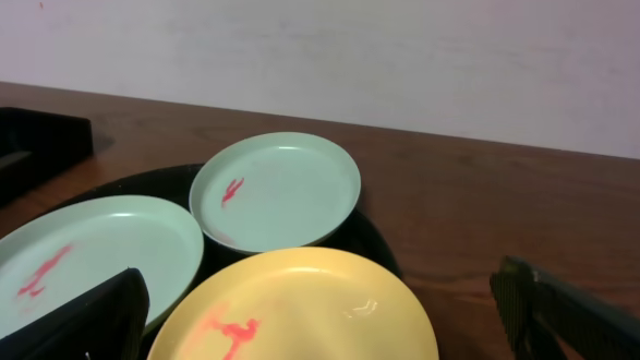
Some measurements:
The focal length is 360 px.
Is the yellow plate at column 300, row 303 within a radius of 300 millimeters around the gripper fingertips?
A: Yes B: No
A

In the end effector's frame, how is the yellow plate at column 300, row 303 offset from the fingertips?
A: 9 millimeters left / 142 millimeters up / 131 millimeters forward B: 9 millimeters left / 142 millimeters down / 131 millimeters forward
B

